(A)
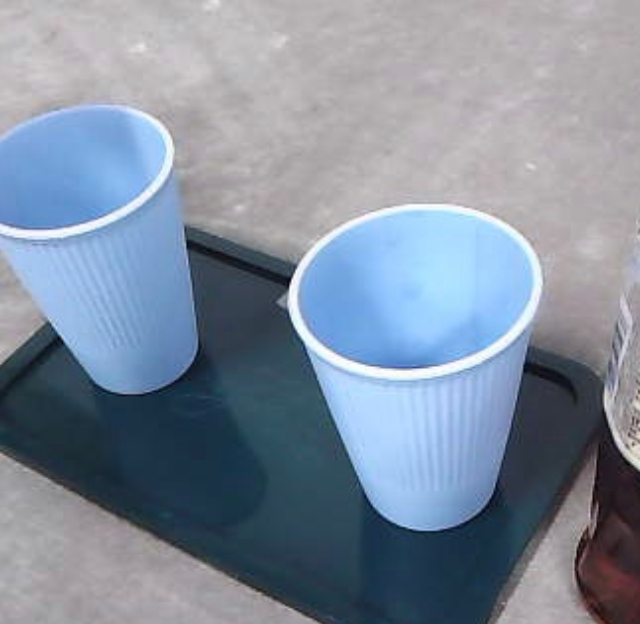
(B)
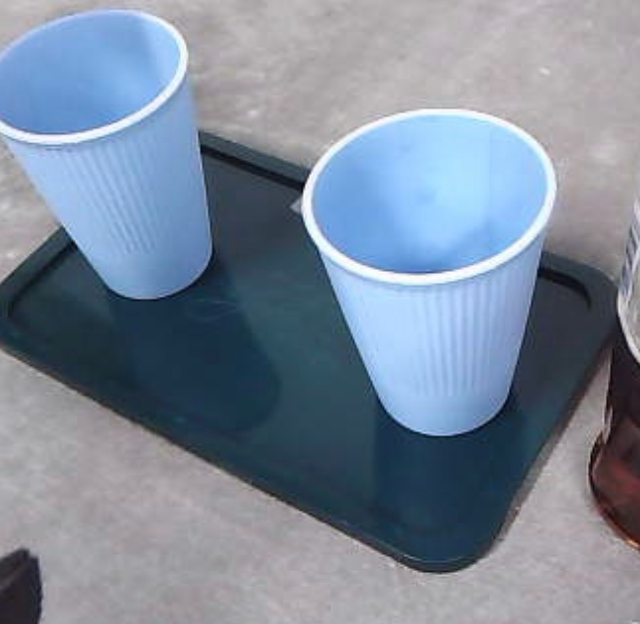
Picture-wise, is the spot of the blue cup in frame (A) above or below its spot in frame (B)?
Below.
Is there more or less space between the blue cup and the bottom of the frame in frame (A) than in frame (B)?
Less.
